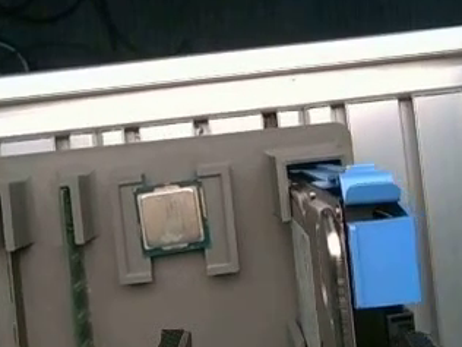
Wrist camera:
Estimate the processor chip at x=171, y=214's real width, not how big it looks in the image. [centimetres] 3.5 cm
How much distance separates the camera from the processor chip at x=171, y=214 in centimetres? 31.1 cm
